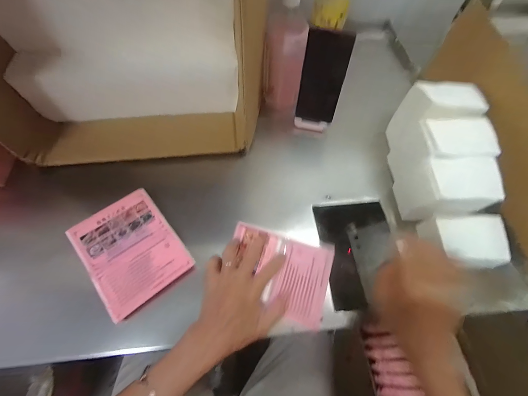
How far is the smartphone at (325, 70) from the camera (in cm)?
45.9
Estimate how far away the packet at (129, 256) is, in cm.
37.5
